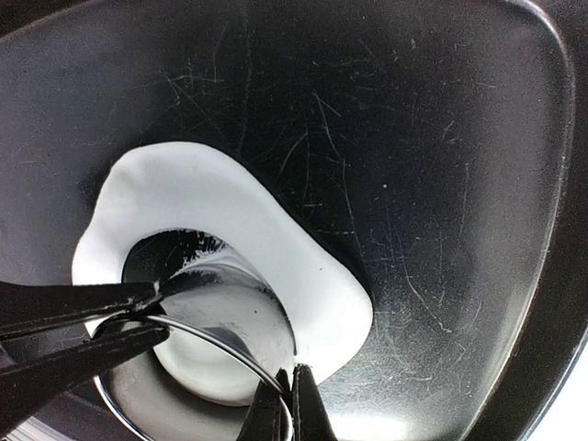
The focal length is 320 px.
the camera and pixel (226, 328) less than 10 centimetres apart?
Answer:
Yep.
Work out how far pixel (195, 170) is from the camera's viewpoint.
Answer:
Pixel (195, 170) is at a depth of 9.1 centimetres.
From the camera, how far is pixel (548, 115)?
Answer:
Pixel (548, 115) is at a depth of 7.4 centimetres.
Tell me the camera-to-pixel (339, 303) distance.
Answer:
Along the camera's viewing axis, pixel (339, 303) is 9.8 centimetres out.
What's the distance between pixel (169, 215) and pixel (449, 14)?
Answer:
The 3D distance between pixel (169, 215) and pixel (449, 14) comes to 10.9 centimetres.
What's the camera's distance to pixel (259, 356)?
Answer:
Seen from the camera, pixel (259, 356) lies at a depth of 7.9 centimetres.
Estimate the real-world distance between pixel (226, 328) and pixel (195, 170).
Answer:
A straight line from pixel (226, 328) to pixel (195, 170) would be 4.6 centimetres long.
